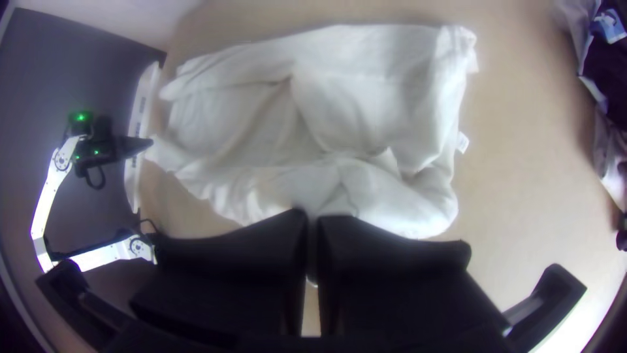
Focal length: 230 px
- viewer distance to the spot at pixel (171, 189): 45.3 cm
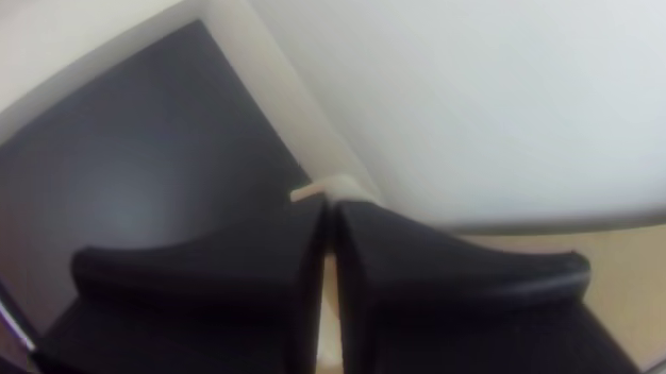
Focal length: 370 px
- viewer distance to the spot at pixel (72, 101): 144.9 cm
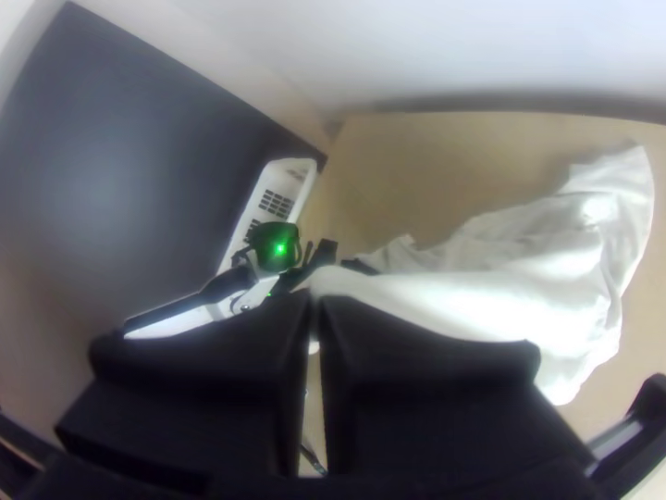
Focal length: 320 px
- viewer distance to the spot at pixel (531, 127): 44.5 cm
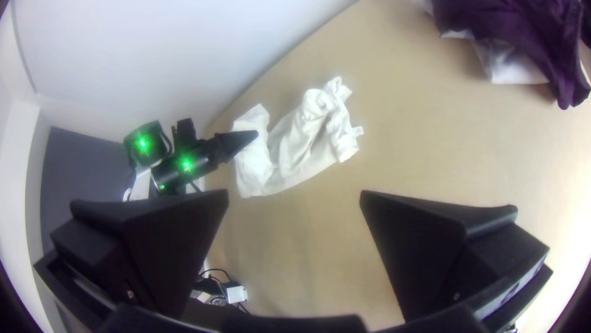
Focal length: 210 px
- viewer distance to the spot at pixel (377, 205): 8.9 cm
